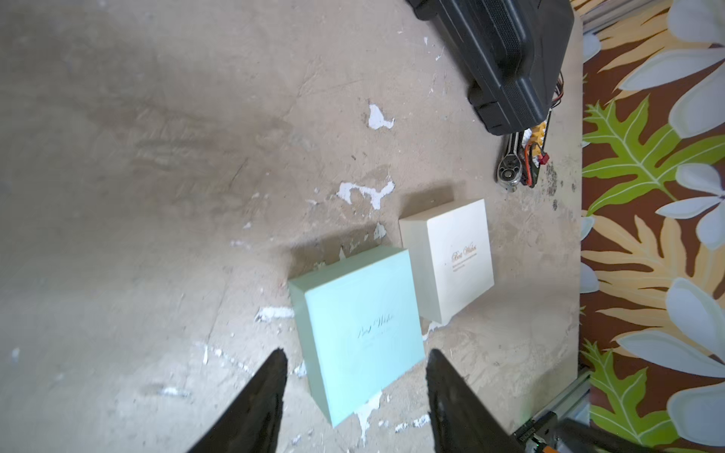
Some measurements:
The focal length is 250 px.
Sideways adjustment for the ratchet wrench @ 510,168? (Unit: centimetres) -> 19.8 centimetres to the right
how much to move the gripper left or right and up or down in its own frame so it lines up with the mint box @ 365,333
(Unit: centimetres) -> 0.4 centimetres to the right / 6.3 centimetres down
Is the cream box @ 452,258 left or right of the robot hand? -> right
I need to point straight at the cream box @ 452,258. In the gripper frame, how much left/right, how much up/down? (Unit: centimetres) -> 8.7 centimetres to the right / 4.8 centimetres down
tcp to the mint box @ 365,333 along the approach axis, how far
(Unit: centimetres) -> 6.9 centimetres
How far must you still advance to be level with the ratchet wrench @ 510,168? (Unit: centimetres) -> 26.5 centimetres
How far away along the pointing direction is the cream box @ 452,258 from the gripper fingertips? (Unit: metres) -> 0.136 metres
